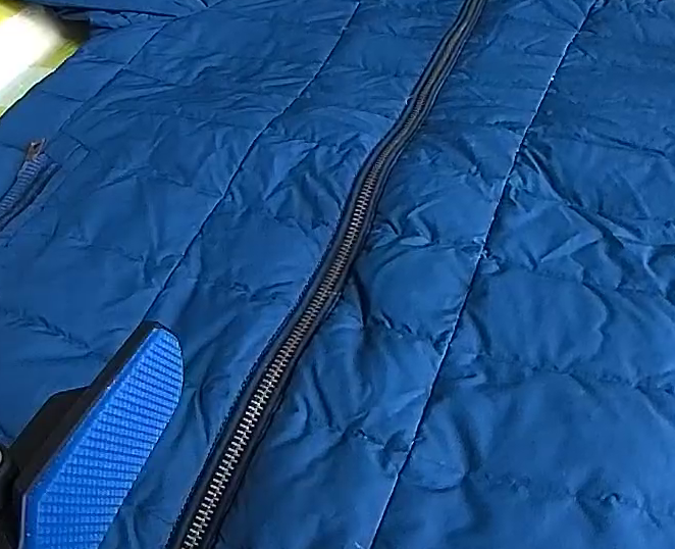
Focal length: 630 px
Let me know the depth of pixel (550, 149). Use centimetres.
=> 30.1
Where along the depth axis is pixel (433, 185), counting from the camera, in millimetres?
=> 285
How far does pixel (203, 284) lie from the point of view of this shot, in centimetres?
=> 25.6
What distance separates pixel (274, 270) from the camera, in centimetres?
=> 26.1
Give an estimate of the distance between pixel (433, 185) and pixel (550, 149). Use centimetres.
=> 6.8
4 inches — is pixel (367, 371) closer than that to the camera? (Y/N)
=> N
